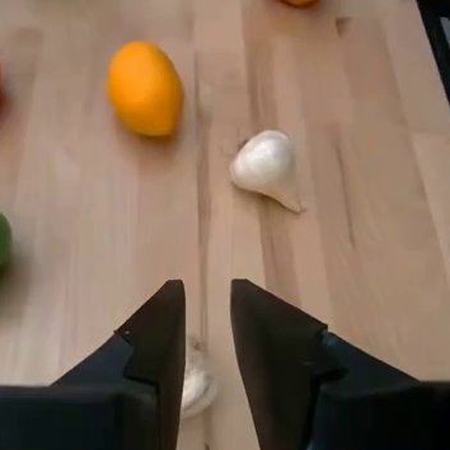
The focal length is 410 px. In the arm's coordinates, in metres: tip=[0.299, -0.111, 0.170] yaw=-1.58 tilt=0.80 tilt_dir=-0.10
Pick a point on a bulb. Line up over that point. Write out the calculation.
Bulb: pixel (197, 380)
Where the gripper would land: (158, 378)
Gap right in the image ≈ 0.024 m
Gap up in the image ≈ -0.002 m
Image right, in the arm's axes = (cos(yaw), sin(yaw)) = (cos(-1.58), sin(-1.58)) = (-0.009, -1.000)
Image up, in the arm's axes = (-sin(yaw), cos(yaw)) = (1.000, -0.009)
Move = gap right × image right + gap up × image up = 0.024 × (-0.009, -1.000) + (-0.002) × (1.000, -0.009) = (-0.002, -0.024) m
Goal = tip + move = (0.299, -0.111) + (-0.002, -0.024) = (0.297, -0.135) m
Distance to move = √((-0.002)² + (-0.024)²) = 0.024 m
Lined up to begin with (within 0.02 m)? 0.024 ≥ 0.02, so no
